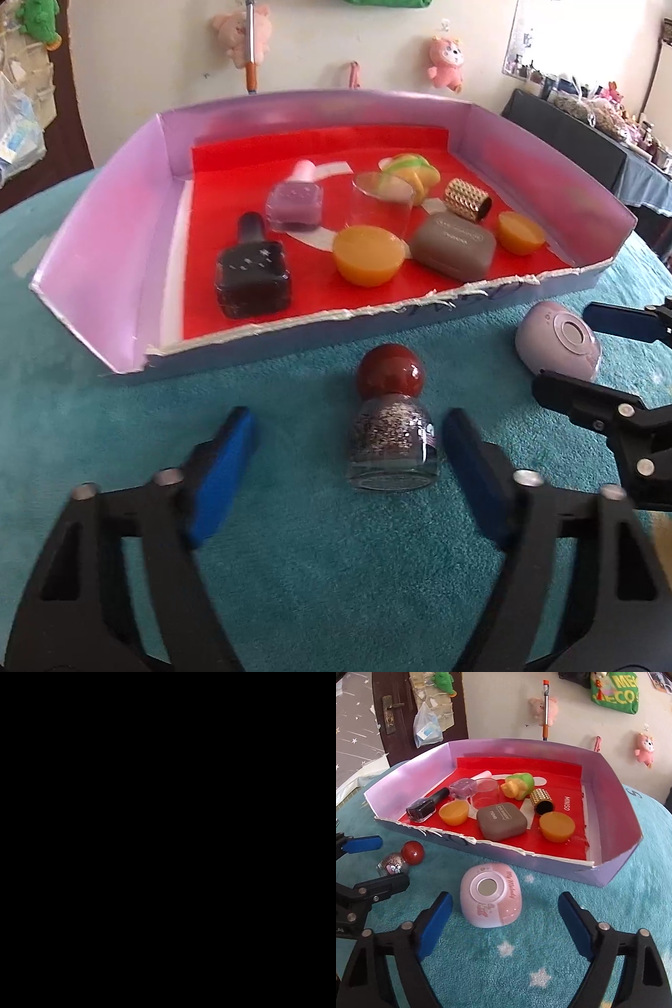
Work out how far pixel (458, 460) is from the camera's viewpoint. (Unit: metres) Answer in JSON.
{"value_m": 0.09}
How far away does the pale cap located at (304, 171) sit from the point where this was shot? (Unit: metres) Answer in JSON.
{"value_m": 0.21}
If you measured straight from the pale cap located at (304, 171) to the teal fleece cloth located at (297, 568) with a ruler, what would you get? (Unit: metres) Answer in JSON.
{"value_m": 0.24}
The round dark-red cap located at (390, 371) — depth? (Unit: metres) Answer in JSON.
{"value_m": 0.12}
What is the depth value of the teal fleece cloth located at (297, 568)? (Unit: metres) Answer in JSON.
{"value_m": 0.09}
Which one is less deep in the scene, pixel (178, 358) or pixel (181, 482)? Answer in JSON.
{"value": "pixel (181, 482)"}
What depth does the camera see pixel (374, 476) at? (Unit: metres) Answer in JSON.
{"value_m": 0.10}
